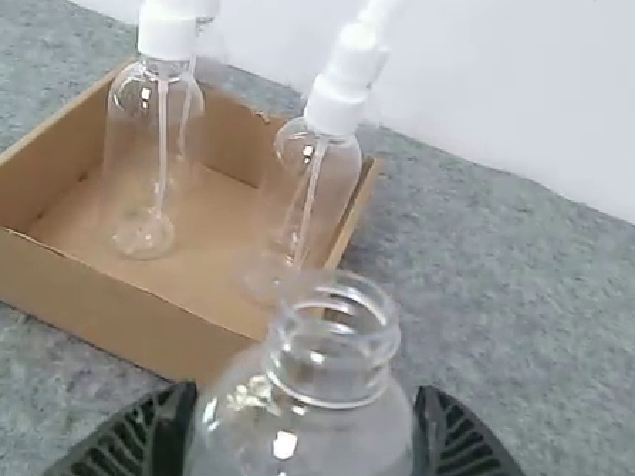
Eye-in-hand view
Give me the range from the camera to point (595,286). 40.4 centimeters
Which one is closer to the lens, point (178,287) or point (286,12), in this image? point (178,287)
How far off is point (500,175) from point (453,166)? 3.5 centimeters
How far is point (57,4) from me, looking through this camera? 46.9 centimeters
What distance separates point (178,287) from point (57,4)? 28.1 centimeters
